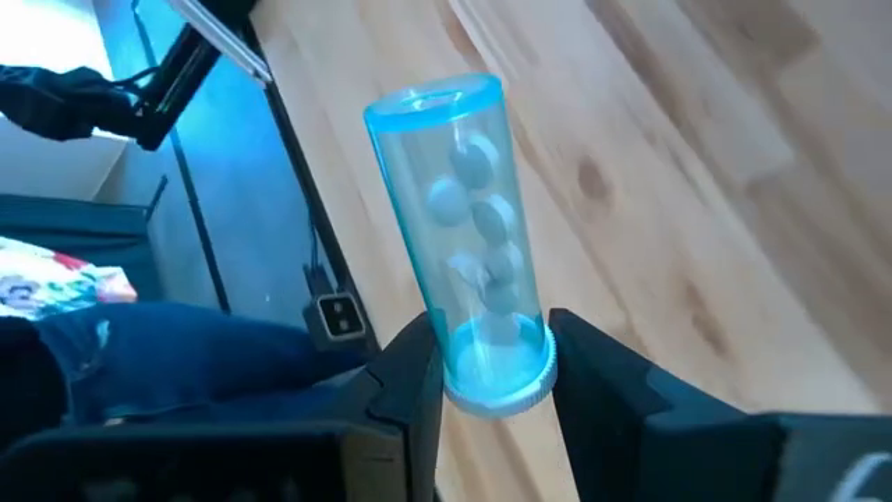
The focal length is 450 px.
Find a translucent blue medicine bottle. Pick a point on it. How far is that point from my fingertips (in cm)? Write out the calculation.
Where the fingertips would meet: at (498, 328), depth ≈ 10.9 cm
Translucent blue medicine bottle: at (438, 123), depth ≈ 7.5 cm
Forward = object depth − fingertip depth = 7.5 − 10.9 = -3.4 cm
Right of the fingertips ≈ -1.3 cm
Down from the fingertips ≈ -4.0 cm
Total distance = √(forward² + right² + down²) = √((-3.4)² + (-1.3)² + (-4.0)²) = 5.4 cm
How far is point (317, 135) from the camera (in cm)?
49.7
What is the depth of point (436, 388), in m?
0.084
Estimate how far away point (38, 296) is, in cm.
163.9
